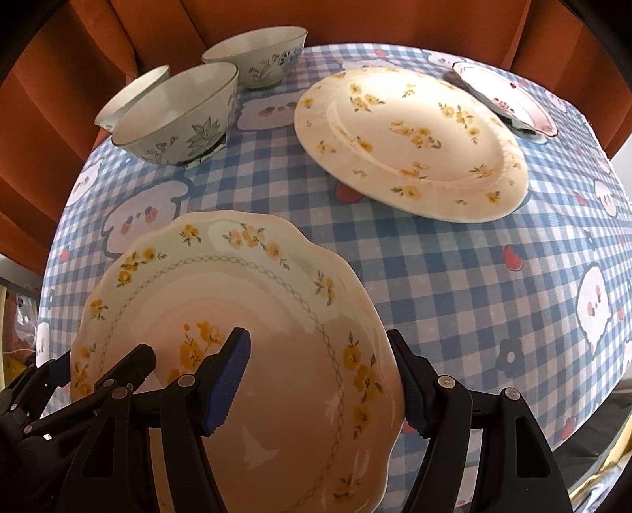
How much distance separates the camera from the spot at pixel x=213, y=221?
~13.4 cm

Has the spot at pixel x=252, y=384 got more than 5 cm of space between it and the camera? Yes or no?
Yes

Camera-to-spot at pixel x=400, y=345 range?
~9.4 cm

